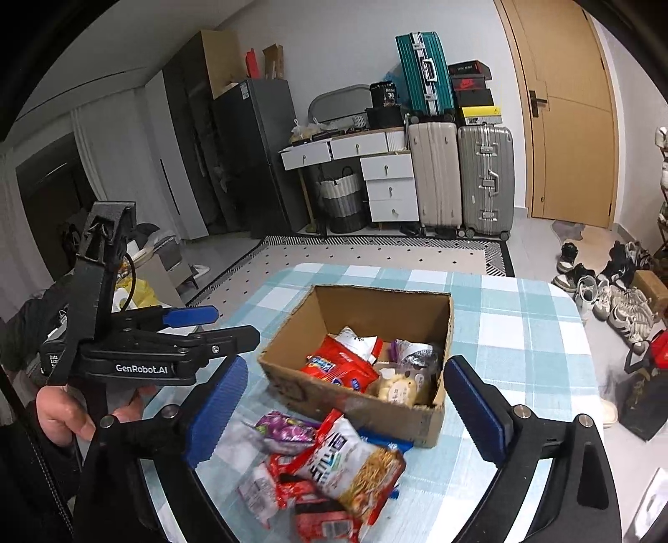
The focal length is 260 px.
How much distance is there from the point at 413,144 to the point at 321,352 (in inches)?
66.91

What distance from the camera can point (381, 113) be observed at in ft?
5.037

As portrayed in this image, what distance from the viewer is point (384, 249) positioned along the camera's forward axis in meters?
1.876

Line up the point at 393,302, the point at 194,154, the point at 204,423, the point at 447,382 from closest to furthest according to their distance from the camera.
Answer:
the point at 204,423 < the point at 447,382 < the point at 393,302 < the point at 194,154

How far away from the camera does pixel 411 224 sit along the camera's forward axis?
2.023 m

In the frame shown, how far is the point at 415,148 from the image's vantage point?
154.4cm

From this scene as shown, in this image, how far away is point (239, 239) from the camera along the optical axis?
9.061ft

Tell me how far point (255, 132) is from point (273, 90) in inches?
19.32

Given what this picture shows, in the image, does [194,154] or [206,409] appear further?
[194,154]

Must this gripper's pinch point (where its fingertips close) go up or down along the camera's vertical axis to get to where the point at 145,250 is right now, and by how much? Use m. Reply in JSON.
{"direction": "up", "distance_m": 0.263}

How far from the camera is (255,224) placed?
8.527ft

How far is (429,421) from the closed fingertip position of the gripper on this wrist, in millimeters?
154

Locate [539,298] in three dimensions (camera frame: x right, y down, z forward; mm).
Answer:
(401, 20, 421)

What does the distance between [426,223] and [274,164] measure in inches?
56.05

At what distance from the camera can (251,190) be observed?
7.665 ft

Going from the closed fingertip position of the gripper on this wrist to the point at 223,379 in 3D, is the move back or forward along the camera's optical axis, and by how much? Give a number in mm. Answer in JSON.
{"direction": "back", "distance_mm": 43}

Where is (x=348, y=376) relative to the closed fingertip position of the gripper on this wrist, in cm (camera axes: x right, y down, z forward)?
(0.3, 7.1, 17.2)

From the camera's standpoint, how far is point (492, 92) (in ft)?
4.512

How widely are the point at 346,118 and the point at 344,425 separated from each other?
231.1 centimetres

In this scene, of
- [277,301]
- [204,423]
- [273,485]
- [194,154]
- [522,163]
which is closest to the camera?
[204,423]

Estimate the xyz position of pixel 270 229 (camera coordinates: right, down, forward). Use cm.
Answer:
(-76.5, -61.5, 252.3)

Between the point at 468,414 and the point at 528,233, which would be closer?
the point at 468,414

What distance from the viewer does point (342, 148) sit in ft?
5.778

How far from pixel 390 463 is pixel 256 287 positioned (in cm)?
171.4

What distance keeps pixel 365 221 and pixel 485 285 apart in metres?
1.873

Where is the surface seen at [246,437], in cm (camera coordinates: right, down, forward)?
(-14.9, 22.4, 32.0)

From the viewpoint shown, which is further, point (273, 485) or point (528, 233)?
point (528, 233)
